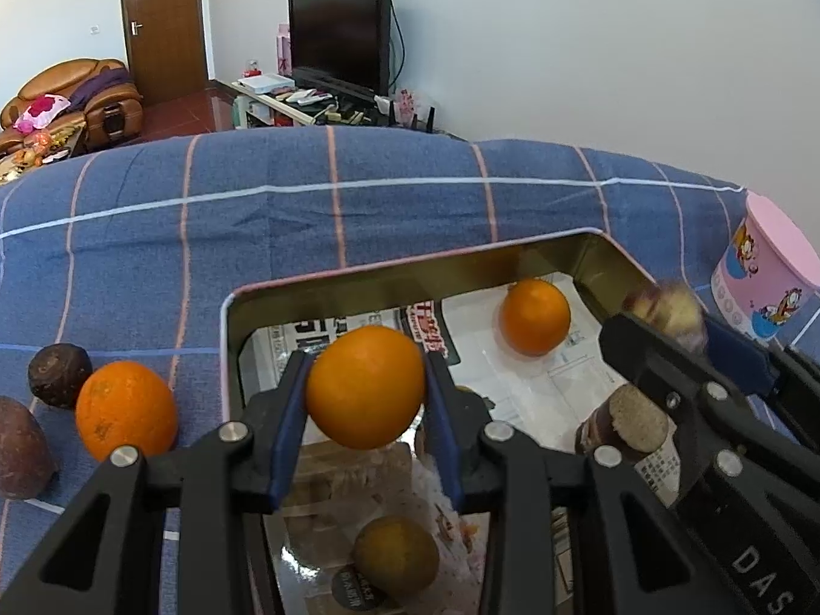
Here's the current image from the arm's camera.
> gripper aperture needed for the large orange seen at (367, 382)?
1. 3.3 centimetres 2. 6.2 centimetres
1
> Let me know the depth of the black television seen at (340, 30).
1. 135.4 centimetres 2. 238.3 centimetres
1
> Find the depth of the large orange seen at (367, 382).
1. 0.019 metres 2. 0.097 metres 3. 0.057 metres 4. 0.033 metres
2
